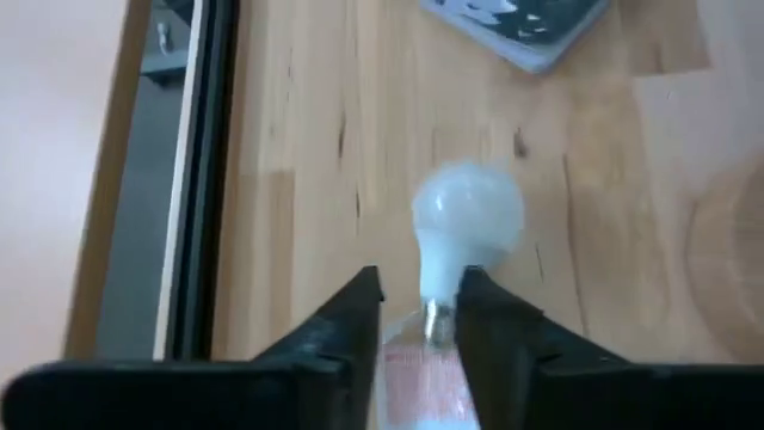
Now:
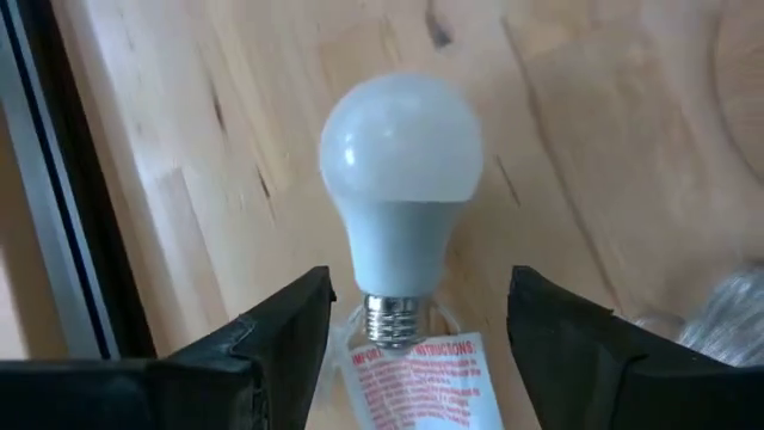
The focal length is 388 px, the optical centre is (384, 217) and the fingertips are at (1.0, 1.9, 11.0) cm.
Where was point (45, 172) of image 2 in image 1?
[192, 141]
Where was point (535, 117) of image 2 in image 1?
[568, 228]
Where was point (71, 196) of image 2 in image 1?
[205, 164]
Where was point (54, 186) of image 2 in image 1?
[194, 153]
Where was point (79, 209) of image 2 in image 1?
[208, 175]
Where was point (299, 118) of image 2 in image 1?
[401, 168]
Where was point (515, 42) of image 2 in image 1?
[568, 172]
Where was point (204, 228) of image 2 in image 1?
[297, 220]
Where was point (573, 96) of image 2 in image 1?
[597, 221]
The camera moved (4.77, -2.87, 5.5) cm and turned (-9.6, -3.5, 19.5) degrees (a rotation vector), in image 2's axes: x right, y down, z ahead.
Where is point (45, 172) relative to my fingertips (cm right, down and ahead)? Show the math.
Same point in image 1: (192, 141)
Lens distortion: small
Corrected for the turn = (192, 141) rotated by (9.6, 3.5, -19.5) degrees = (189, 142)
Shift in x = 189 - 45 = 144 px
Pixels from centre = 189 - 384 = -195 px
Depth = (focal length × move right - pixels from centre × move ahead) / shift = (388 × 4.77 - (-195) × 5.5) / 144 = (1850.76 - (-1072.5)) / 144 = 2923.26 / 144 = 20.3 cm
Right of the camera ≈ -18.0 cm
Down from the camera ≈ -2.4 cm
Offset = (right, down, depth) - fingertips = (-18.0, -2.4, 20.3) - (1.0, 1.9, 11.0) = (-19.0, -4.3, 9.3) cm
Between the fingers? no
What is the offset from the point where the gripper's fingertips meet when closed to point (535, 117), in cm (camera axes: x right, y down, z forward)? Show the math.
Same point in image 1: (568, 228)
Lens distortion: small
Corrected for the turn = (568, 228) rotated by (9.6, 3.5, -19.5) degrees = (584, 93)
Shift in x = 584 - 535 = 49 px
Pixels from centre = 584 - 384 = 200 px
Depth = (focal length × move right - pixels from centre × move ahead) / shift = (388 × 4.77 - 200 × 5.5) / 49 = (1850.76 - 1100) / 49 = 750.76 / 49 = 15.3 cm
Right of the camera = (x - centre x) × depth / focal length = (535 - 384) × 15.3 / 388 = 6.0 cm
Down from the camera = (y - centre y) × depth / focal length = (117 - 217) × 15.3 / 388 = -3.9 cm
Offset = (right, down, depth) - fingertips = (6.0, -3.9, 15.3) - (1.0, 1.9, 11.0) = (5.0, -5.8, 4.3) cm
Between the fingers? no
